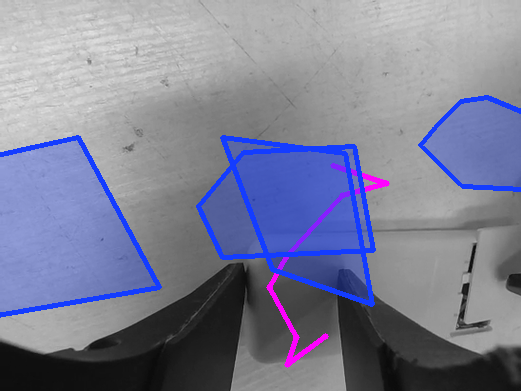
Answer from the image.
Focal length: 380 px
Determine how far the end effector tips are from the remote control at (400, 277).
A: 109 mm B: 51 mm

B

